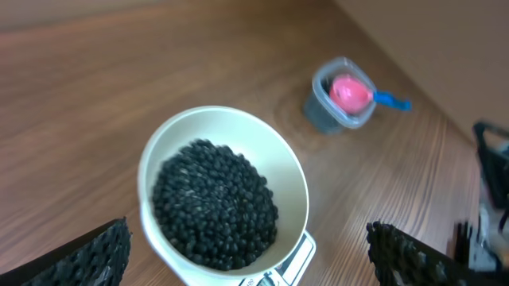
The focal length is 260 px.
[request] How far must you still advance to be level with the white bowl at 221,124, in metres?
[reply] 0.198 m ahead.
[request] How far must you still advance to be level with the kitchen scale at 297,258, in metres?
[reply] 0.162 m ahead.
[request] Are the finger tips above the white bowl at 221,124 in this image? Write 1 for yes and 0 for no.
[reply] 0.
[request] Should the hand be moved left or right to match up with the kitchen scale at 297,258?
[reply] The answer is right.
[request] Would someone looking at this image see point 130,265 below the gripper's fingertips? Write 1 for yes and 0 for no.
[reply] 1.
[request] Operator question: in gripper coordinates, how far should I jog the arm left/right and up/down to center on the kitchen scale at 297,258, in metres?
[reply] Move the gripper 0.055 m to the right and 0.207 m down.
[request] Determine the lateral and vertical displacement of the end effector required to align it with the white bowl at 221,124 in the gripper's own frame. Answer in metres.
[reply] The alignment correction needed for the white bowl at 221,124 in gripper coordinates is 0.038 m to the left and 0.035 m down.
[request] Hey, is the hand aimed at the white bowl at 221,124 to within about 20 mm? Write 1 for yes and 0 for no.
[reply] 0
